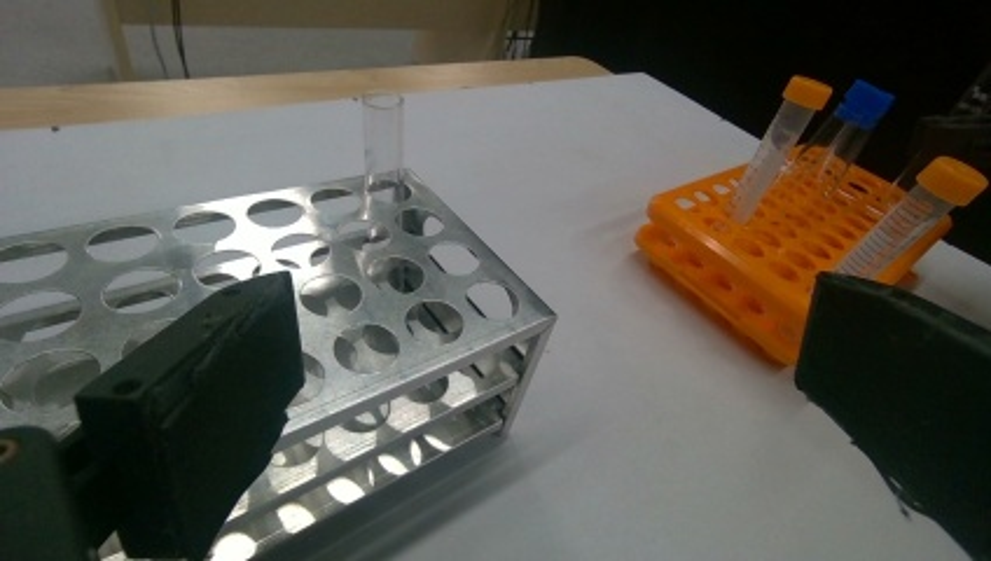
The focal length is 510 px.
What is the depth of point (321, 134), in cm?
37.1
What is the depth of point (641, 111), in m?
0.542
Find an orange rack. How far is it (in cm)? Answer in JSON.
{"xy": [749, 265], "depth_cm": 27.3}
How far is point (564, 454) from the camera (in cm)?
22.0
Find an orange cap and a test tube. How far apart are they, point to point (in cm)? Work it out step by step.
Orange cap: pixel (954, 181), depth ~ 20.6 cm
Test tube: pixel (807, 94), depth ~ 26.0 cm
Offset in the image plane ~ 6.2 cm
Depth offset = 26.0 - 20.6 = 5.4 cm
Total distance = sqrt(offset in the image plane**2 + depth offset**2) = sqrt(6.2**2 + 5.4**2) = 8.2 cm
